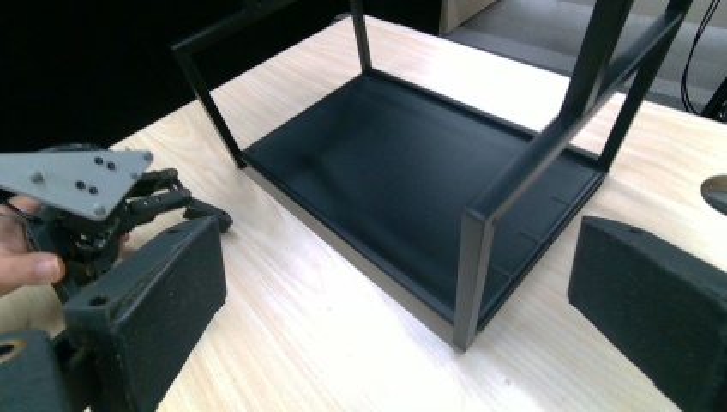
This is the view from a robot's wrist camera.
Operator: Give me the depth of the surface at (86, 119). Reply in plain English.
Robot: From the lens, the surface at (86, 119) is about 1132 millimetres away.
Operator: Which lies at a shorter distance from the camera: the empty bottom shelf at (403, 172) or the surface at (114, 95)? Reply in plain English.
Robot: Of the surface at (114, 95) and the empty bottom shelf at (403, 172), the one nearer the lens is the empty bottom shelf at (403, 172).
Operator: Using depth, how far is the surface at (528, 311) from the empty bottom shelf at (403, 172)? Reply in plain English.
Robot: The surface at (528, 311) and the empty bottom shelf at (403, 172) sit about 150 millimetres from each other.
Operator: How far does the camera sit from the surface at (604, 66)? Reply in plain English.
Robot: The camera sees the surface at (604, 66) at a depth of 147 millimetres.
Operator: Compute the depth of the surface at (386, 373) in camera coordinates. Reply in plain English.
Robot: The surface at (386, 373) has a depth from the camera of 235 millimetres.
